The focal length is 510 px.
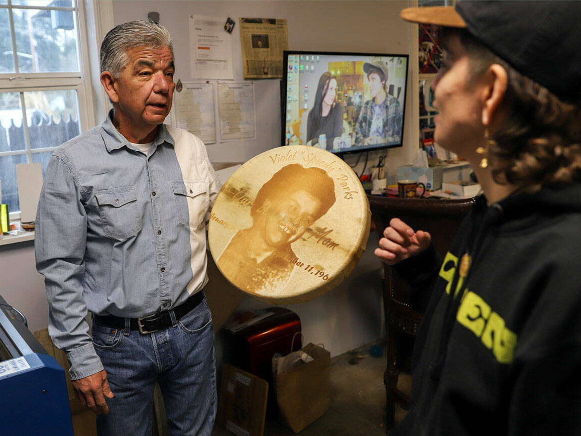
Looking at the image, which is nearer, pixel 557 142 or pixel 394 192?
pixel 557 142

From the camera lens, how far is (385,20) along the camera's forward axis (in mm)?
3515

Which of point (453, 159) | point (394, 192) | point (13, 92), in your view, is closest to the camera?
point (13, 92)

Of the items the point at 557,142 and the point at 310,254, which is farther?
the point at 310,254

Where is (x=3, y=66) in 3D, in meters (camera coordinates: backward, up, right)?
(-2.22, 0.65, -1.24)

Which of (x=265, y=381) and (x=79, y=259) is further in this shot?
(x=265, y=381)

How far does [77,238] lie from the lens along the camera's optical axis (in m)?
1.54

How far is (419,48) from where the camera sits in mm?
3888

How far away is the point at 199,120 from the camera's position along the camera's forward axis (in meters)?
2.64

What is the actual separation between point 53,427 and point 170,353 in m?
0.48

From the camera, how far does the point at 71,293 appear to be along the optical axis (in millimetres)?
1543

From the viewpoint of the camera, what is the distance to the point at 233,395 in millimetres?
2628

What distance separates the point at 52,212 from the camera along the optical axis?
1507 millimetres

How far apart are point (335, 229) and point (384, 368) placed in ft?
6.50

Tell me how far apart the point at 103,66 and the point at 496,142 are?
49.8 inches

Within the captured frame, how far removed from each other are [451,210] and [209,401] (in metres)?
1.21

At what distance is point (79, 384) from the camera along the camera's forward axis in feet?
4.99

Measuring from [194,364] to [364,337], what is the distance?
2.03 meters

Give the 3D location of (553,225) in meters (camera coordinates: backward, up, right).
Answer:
(-0.71, -0.01, 0.36)

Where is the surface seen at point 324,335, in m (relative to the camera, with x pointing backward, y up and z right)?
(-3.29, -0.76, 0.22)

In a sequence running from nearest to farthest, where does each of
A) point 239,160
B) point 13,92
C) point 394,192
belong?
point 13,92 < point 239,160 < point 394,192

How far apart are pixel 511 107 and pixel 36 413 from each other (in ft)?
3.81

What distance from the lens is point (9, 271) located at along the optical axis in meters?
2.17
